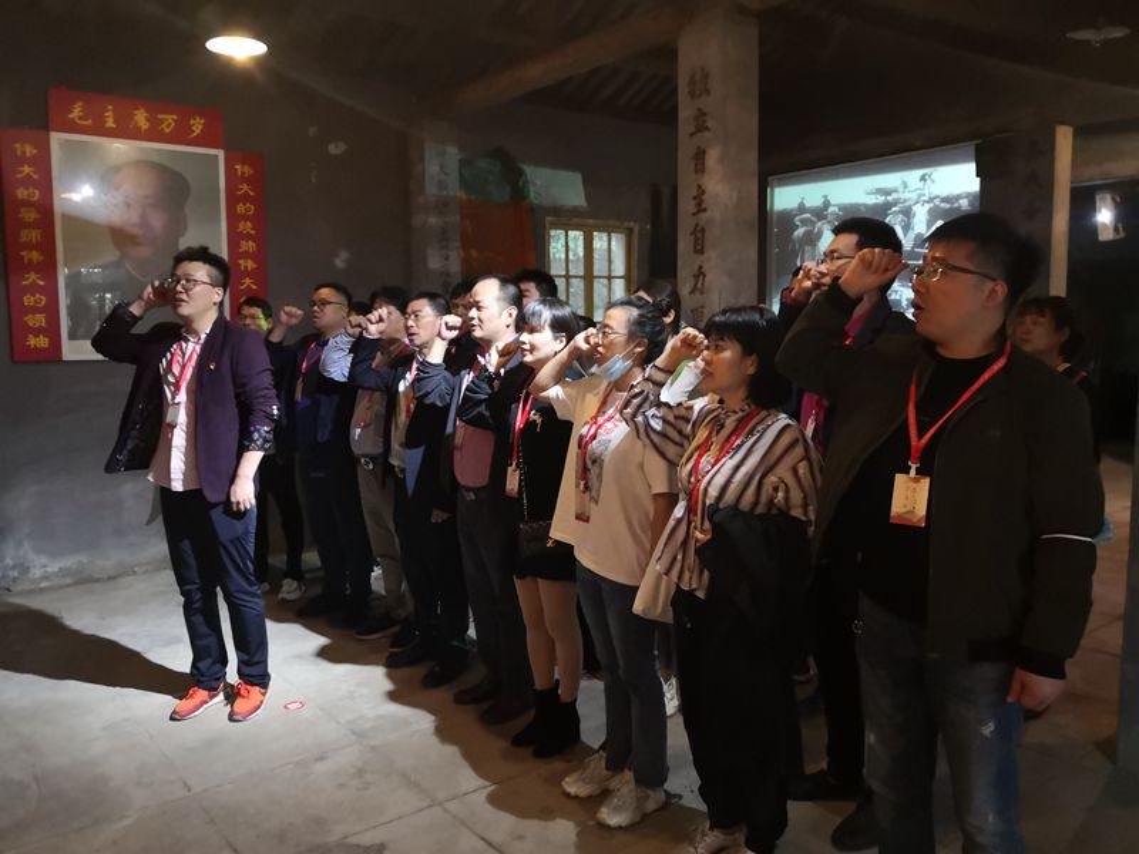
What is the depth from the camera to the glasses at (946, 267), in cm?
183.0
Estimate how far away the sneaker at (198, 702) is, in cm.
358.5
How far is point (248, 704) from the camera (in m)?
3.570
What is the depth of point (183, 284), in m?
3.425
